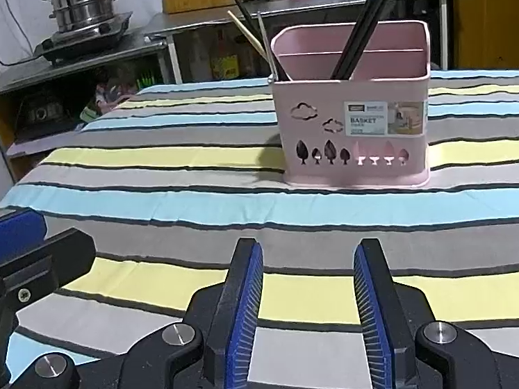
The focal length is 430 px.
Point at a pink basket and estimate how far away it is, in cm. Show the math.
Pixel: (360, 132)
Edge pixels: (275, 105), (427, 103)
Size in pixels = √((427 − 275)² + (105 − 103)²) = 152 px
Real size ≈ 13.9 cm
Depth = focal length × real size / size in pixels = 430 × 13.9 / 152 = 39.3 cm
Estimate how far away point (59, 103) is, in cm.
143.3
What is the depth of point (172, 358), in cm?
6.8
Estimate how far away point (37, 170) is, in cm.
51.4
